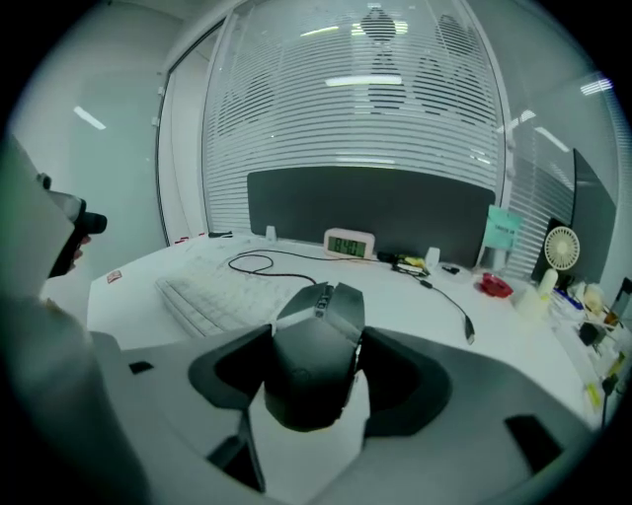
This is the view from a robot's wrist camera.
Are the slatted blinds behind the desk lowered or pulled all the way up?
The blinds are lowered across the glass.
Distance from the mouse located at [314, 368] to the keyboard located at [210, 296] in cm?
Approx. 23.8 cm
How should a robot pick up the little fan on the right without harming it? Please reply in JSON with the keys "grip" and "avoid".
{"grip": "hold it gently but securely by its body or base, keeping it upright", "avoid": "squeezing the round grille or poking anything into the blades"}
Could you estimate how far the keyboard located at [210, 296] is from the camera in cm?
Approx. 22.4 cm
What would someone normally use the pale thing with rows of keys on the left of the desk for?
It's a keyboard, normally used for typing on a computer.
